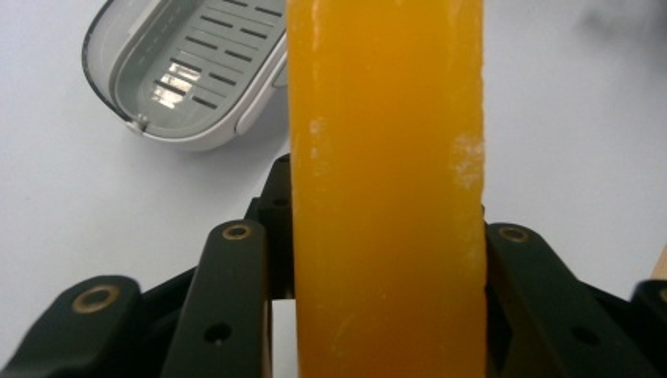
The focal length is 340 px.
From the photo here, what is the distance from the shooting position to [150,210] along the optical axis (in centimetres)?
21.2

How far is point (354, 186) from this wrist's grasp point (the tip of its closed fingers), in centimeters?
4.0

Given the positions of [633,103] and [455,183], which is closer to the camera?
[455,183]

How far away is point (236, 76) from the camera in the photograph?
18.3 cm

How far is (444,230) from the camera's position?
6.9 centimetres

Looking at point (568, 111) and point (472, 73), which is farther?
point (568, 111)

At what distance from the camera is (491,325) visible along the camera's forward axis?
7.3cm

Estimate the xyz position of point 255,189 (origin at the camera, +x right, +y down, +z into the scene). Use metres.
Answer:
(-0.050, 0.000, 0.218)

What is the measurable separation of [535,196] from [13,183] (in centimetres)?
33.4

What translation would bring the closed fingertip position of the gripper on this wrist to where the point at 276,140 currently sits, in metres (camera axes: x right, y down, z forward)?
(-0.043, -0.027, 0.119)

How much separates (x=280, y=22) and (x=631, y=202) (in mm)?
256

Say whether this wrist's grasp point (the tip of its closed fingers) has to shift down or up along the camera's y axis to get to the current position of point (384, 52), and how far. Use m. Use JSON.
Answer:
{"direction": "up", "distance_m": 0.022}

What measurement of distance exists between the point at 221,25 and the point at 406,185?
0.180 m

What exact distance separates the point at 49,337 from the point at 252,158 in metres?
0.177

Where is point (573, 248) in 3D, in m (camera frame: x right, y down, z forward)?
(0.156, 0.038, 0.221)

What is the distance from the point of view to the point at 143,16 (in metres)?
0.191

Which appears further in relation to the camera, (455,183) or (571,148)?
(571,148)

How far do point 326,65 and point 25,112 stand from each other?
0.252 m

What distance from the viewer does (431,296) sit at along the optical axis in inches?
2.71

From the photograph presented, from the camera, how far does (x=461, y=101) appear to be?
0.068 meters

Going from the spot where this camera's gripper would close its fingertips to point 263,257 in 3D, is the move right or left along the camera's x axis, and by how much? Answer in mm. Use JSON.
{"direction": "left", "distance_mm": 19}

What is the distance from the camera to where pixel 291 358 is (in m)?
0.198

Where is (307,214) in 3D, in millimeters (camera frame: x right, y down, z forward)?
(-5, 5, 70)

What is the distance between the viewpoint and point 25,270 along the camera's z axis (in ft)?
0.656

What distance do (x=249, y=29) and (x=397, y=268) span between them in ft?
0.570
